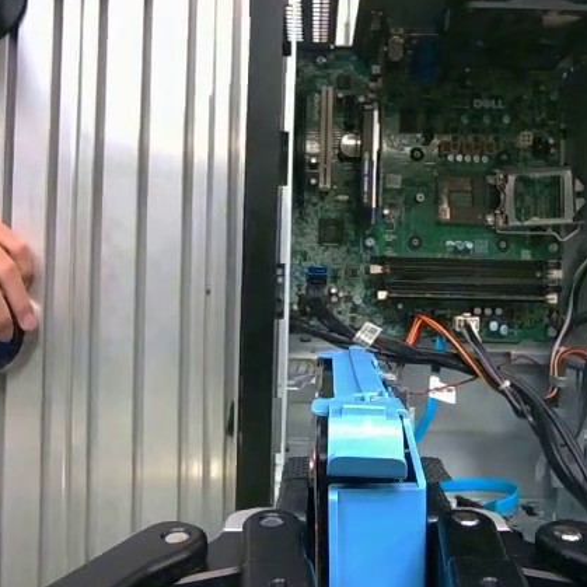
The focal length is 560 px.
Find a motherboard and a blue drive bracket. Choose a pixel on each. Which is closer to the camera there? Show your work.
Motherboard: pixel (433, 208), depth ≈ 47.1 cm
Blue drive bracket: pixel (374, 470), depth ≈ 12.1 cm
Comparison: 12.1 < 47.1
Answer: blue drive bracket
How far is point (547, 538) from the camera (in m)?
0.107
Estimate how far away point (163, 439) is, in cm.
48.1
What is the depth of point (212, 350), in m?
0.485
